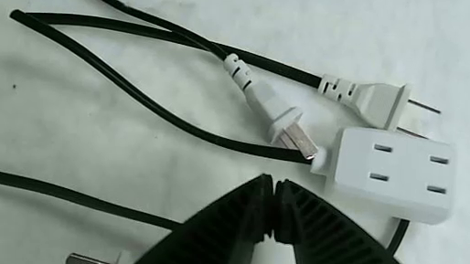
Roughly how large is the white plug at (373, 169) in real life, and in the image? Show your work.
Actual size ≈ 5.4 cm
Endpoints: (316, 157), (453, 187)
Size in the image = √((453 - 316)² + (187 - 157)²) = 140 px
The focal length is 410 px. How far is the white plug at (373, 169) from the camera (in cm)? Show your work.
Distance = focal length × actual size / size in the image = 410 × 5.4 / 140 = 15.8 cm
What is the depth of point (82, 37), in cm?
18.0
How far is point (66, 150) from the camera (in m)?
0.166
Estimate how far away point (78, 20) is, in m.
0.179
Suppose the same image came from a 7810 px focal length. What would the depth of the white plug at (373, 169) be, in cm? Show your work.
Distance = focal length × actual size / size in the image = 7810 × 5.4 / 140 = 301.2 cm
